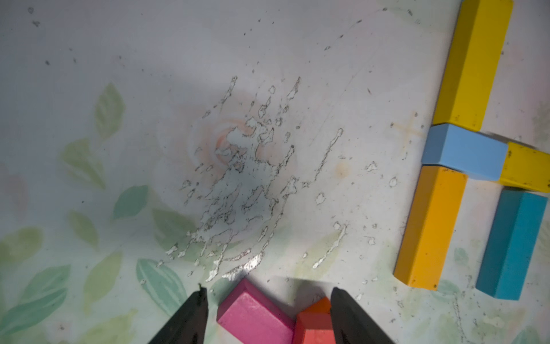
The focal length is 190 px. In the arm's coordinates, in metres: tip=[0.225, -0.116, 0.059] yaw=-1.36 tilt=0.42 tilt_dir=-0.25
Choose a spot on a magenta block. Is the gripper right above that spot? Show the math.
Magenta block: at (252, 316)
Spot straight below the gripper: (257, 249)
Offset right in the image ≈ -0.006 m
Offset up in the image ≈ -0.038 m
Image right, in the arm's axes = (cos(yaw), sin(yaw)) = (cos(-1.36), sin(-1.36)) = (0.209, -0.978)
Image up, in the arm's axes = (-sin(yaw), cos(yaw)) = (0.978, 0.209)
Move = offset right · image right + offset up · image up = -0.006 · (0.209, -0.978) + (-0.038) · (0.978, 0.209) = (-0.038, -0.002) m
New position = tip + move = (0.225, -0.116) + (-0.038, -0.002) = (0.187, -0.118) m
Distance to move = √((-0.038)² + (-0.002)²) = 0.038 m
Lined up (within 0.02 m)? 0.038 ≥ 0.02, so no
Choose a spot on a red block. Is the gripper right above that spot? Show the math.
Red block: at (312, 327)
Spot straight below the gripper: (257, 249)
Offset right in the image ≈ 0.034 m
Offset up in the image ≈ -0.044 m
Image right, in the arm's axes = (cos(yaw), sin(yaw)) = (cos(-1.36), sin(-1.36)) = (0.209, -0.978)
Image up, in the arm's axes = (-sin(yaw), cos(yaw)) = (0.978, 0.209)
Move = offset right · image right + offset up · image up = 0.034 · (0.209, -0.978) + (-0.044) · (0.978, 0.209) = (-0.036, -0.042) m
New position = tip + move = (0.225, -0.116) + (-0.036, -0.042) = (0.189, -0.158) m
Distance to move = √((-0.036)² + (-0.042)²) = 0.055 m
Lined up (within 0.02 m)? 0.055 ≥ 0.02, so no
